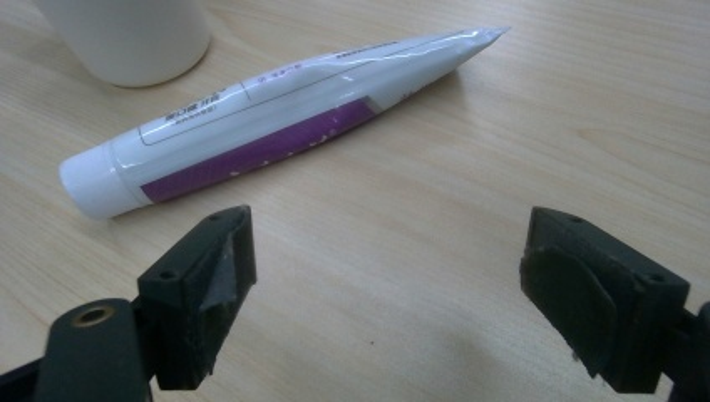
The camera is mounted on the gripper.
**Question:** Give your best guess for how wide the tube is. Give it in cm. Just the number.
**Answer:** 4

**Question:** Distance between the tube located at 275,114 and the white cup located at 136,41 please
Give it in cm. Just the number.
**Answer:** 8

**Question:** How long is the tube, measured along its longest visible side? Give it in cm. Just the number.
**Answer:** 20

